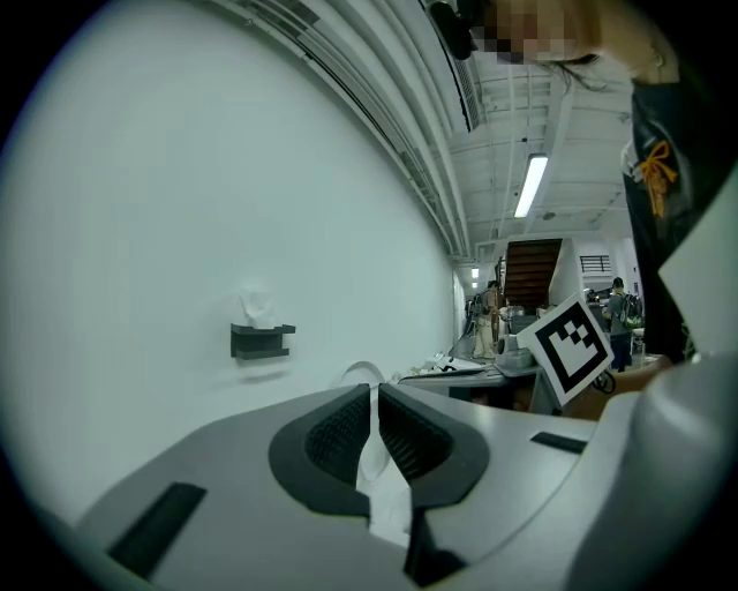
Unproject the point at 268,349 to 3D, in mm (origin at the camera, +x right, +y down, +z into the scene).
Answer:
(-329, 170, 497)

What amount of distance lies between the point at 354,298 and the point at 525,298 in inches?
202.66

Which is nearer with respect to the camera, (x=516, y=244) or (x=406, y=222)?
(x=406, y=222)

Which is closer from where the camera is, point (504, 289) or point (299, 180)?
point (299, 180)

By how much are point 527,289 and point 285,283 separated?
540.2 cm

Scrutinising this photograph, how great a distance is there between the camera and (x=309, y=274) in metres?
0.679

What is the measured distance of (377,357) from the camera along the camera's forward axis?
1095 millimetres

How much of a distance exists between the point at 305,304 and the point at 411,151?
172.4cm

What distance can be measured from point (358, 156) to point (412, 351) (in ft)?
5.620

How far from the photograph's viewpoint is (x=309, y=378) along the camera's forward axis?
63.9 cm

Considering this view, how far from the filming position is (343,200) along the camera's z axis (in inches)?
34.42

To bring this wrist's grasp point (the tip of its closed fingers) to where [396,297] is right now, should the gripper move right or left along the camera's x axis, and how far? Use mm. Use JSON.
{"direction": "right", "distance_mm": 193}

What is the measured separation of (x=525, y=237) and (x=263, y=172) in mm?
4398

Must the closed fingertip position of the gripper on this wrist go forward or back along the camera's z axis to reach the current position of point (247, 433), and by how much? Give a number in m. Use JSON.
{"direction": "back", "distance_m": 0.061}

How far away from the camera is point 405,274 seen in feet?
5.188

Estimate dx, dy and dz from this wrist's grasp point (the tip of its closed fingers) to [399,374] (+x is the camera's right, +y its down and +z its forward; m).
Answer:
(0.228, 0.596, 1.247)

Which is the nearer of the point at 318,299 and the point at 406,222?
the point at 318,299

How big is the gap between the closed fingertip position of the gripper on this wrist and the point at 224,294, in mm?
518

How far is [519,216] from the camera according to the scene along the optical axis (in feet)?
6.652

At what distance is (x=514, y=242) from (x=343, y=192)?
14.234ft

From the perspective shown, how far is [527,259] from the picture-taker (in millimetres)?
3308

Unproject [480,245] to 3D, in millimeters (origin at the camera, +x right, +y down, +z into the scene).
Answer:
(2439, -1136, 3437)

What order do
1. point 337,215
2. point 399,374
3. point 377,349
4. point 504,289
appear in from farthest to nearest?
point 504,289, point 399,374, point 377,349, point 337,215

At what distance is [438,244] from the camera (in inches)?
126.12

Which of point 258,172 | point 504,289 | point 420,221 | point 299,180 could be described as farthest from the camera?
point 504,289

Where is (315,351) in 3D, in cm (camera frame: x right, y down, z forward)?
(-22.9, 22.8, 68.0)

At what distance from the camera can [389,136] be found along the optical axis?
1247 mm
